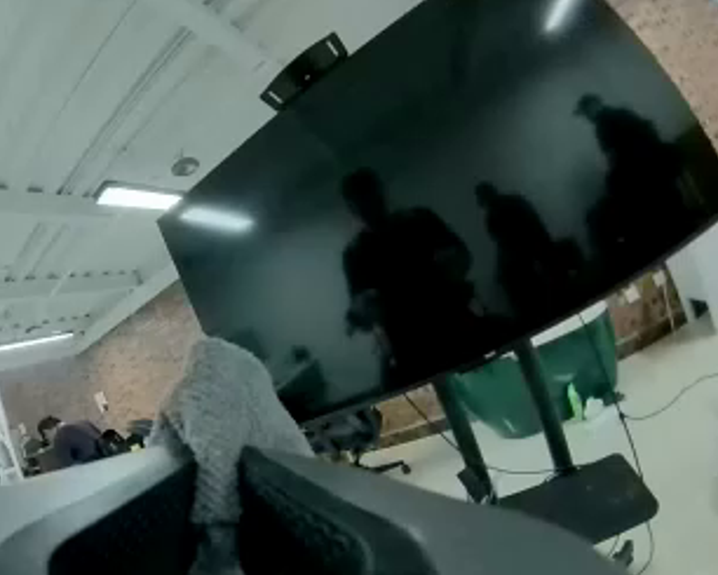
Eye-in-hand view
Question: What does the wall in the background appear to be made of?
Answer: Exposed brick.

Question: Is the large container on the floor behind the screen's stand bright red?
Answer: No, the large container behind the screen's stand is green.

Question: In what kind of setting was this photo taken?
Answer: It was taken in an indoor workspace with a pale floor and overhead lights.

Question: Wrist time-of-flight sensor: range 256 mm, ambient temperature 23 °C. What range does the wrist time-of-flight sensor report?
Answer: 256 mm.

Question: Between the television seen at <456, 212> and the point at <163, 179>, what's closest to the camera?
Answer: The television seen at <456, 212>

Question: Distance of the point at <383, 116> from the lens?
Answer: 77.0 centimetres

Question: Tell me the distance from the viewpoint to the point at <348, 428>.
Answer: 232.0 centimetres

Question: The point at <324, 343> vs the point at <26, 287>, which is nearer the lens?
Answer: The point at <324, 343>

